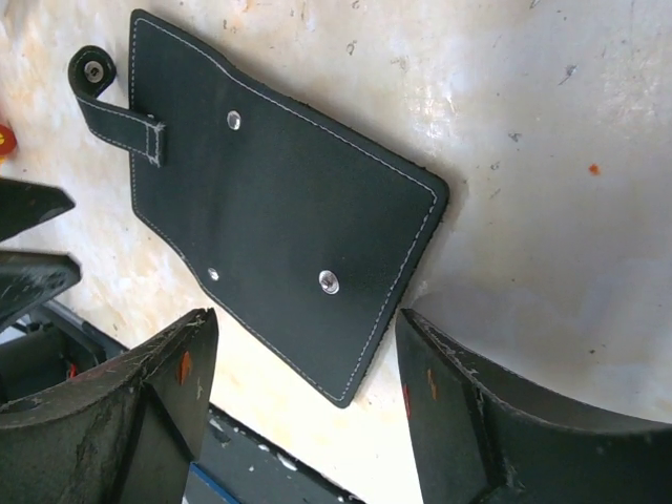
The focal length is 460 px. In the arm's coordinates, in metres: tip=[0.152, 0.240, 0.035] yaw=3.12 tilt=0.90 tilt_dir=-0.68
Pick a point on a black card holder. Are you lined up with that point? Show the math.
Black card holder: at (294, 214)
Going straight down, the gripper lands at: (337, 301)
Error right in the picture ≈ -0.018 m
Error up in the picture ≈ 0.029 m
Picture right, in the arm's axes = (cos(yaw), sin(yaw)) = (cos(3.12), sin(3.12)) = (-1.000, 0.022)
Picture up, in the arm's axes = (-sin(yaw), cos(yaw)) = (-0.022, -1.000)
Move = error right × picture right + error up × picture up = -0.018 × (-1.000, 0.022) + 0.029 × (-0.022, -1.000) = (0.017, -0.029) m
Target = tip + move = (0.152, 0.240) + (0.017, -0.029) = (0.169, 0.211) m
Distance to move = √(0.017² + (-0.029)²) = 0.034 m
Lined up (within 0.02 m)? 0.034 ≥ 0.02, so no
